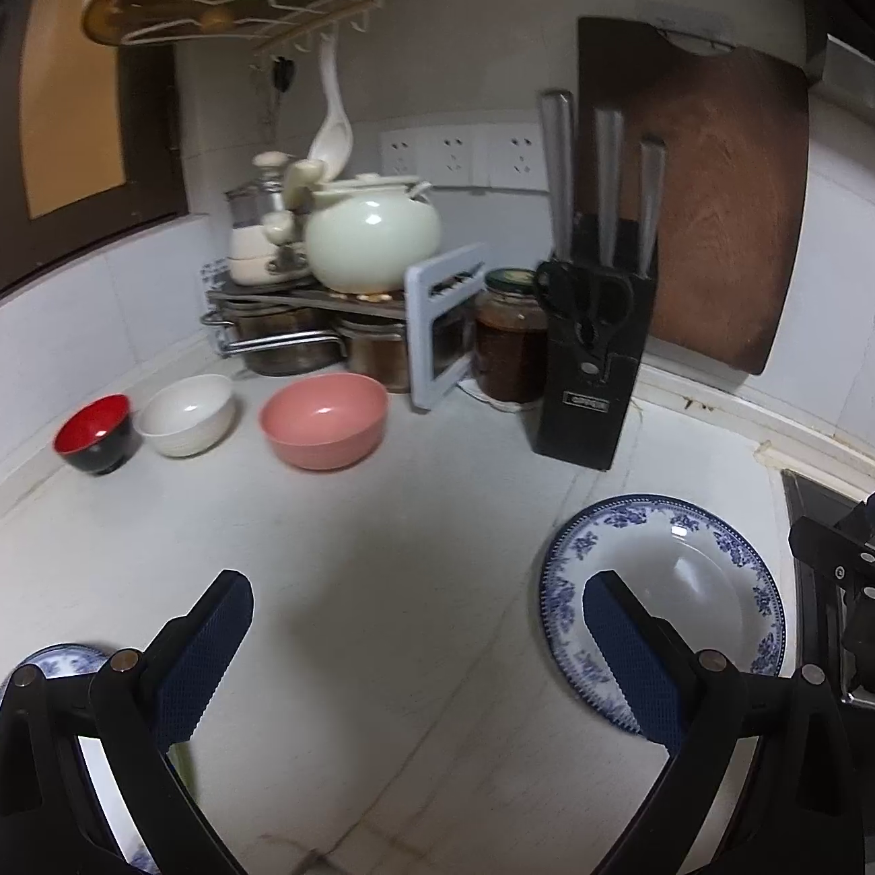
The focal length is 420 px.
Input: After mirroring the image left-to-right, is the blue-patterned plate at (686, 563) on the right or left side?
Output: left
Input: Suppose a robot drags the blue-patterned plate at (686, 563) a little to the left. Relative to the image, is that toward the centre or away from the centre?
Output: toward the centre
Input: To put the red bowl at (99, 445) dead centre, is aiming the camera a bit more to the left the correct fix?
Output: yes
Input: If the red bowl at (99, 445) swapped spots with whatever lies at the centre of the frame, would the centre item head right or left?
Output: left
